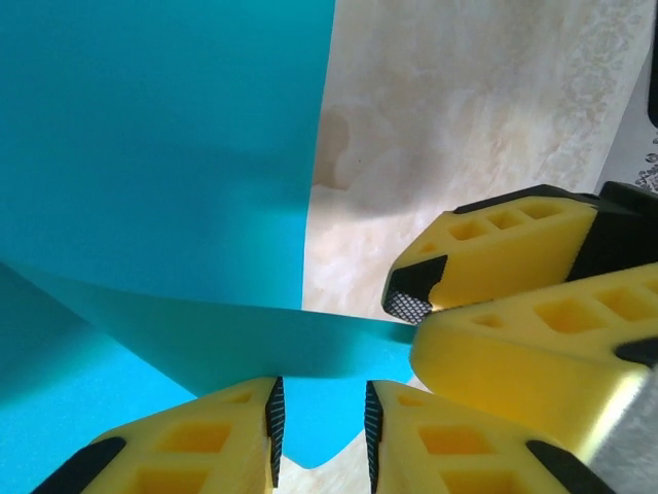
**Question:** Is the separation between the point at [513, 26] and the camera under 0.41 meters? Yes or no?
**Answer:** Yes.

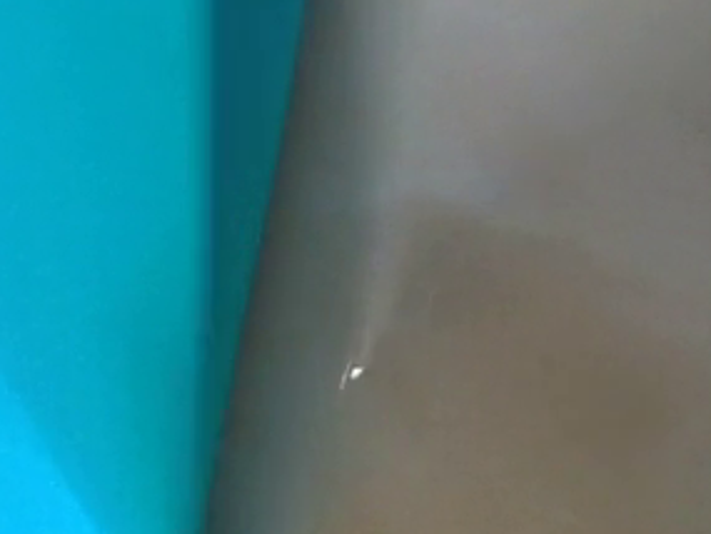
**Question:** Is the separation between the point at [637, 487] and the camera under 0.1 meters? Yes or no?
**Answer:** Yes.

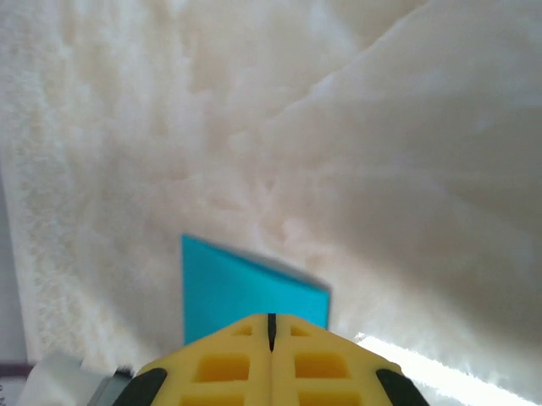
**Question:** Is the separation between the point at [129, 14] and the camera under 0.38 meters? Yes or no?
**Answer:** Yes.

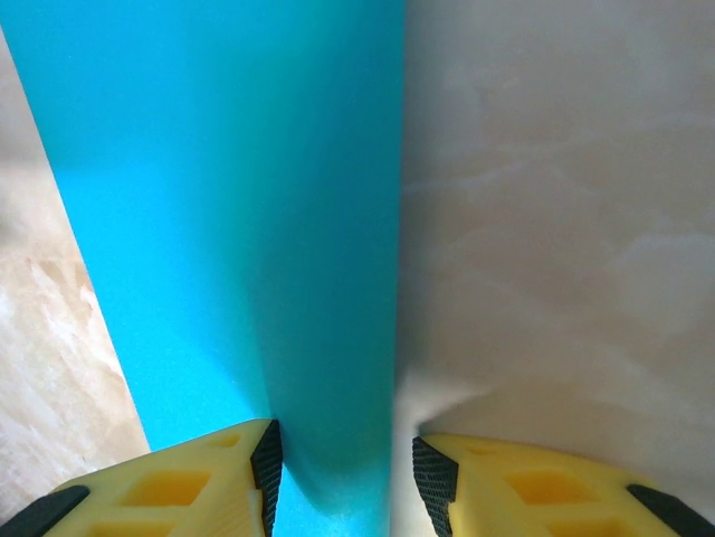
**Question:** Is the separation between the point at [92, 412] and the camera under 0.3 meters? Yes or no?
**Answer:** Yes.

